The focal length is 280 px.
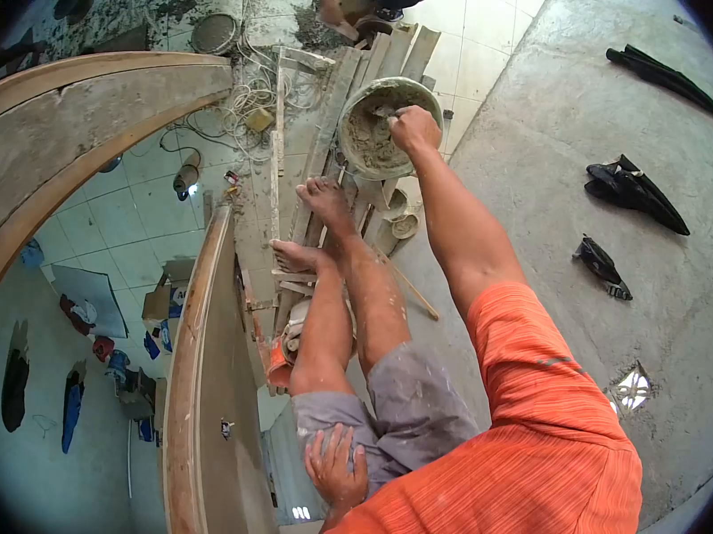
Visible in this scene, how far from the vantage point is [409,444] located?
363 millimetres

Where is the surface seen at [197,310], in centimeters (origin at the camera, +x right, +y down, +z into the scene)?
(-68.3, 18.4, 103.1)

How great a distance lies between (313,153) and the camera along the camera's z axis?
0.657m

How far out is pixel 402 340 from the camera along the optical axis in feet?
1.462

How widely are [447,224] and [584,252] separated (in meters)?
1.174

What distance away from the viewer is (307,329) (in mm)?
616

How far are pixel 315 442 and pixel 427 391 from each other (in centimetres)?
21.7

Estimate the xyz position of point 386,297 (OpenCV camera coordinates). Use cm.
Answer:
(5.7, 5.8, 52.2)

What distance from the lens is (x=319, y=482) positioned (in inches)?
14.49

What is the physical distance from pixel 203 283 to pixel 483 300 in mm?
1247

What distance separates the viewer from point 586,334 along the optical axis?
0.937 metres

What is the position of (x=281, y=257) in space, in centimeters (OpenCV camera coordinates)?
(-22.8, -2.9, 81.1)

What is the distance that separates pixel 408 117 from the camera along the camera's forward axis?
0.425 meters

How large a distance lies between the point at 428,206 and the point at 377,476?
0.466 metres

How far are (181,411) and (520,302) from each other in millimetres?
975

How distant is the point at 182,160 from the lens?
4.705 feet

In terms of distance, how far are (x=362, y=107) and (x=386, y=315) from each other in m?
0.472

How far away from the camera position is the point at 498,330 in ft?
0.696
